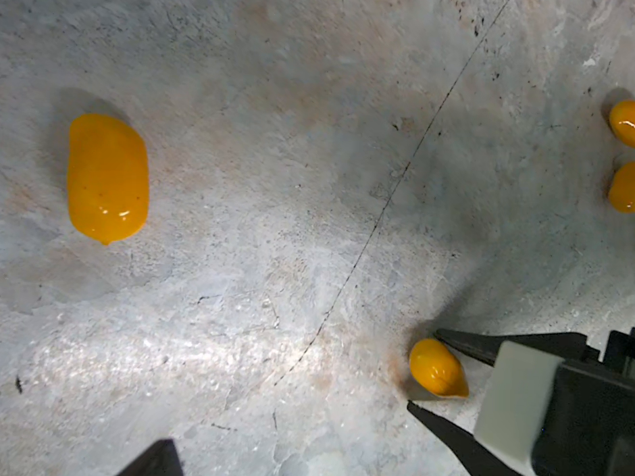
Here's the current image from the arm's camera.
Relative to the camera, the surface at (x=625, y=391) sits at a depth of 0.108 m.
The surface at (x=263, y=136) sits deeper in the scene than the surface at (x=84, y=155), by 0.035 m.
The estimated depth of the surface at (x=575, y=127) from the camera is 0.261 m.
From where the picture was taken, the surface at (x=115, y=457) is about 0.202 m away.
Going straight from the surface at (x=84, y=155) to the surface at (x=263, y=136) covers 0.064 m.
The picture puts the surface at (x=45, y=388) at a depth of 0.188 m.
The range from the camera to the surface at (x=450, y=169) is 0.232 m.
